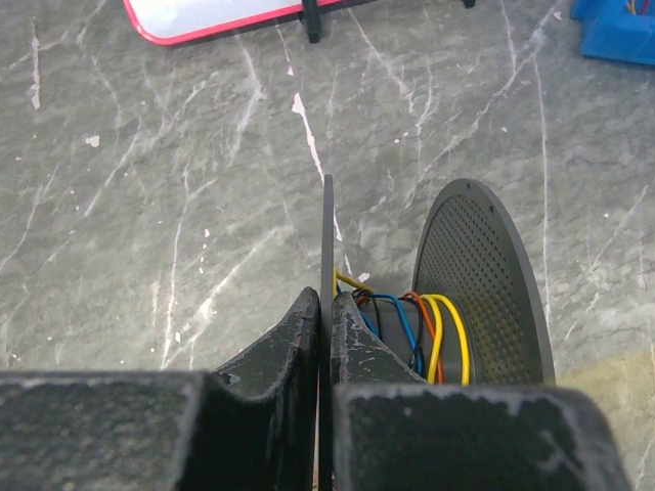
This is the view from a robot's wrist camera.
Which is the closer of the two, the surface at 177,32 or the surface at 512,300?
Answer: the surface at 512,300
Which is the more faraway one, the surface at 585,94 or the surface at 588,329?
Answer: the surface at 585,94
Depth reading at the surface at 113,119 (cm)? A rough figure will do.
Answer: approximately 39 cm
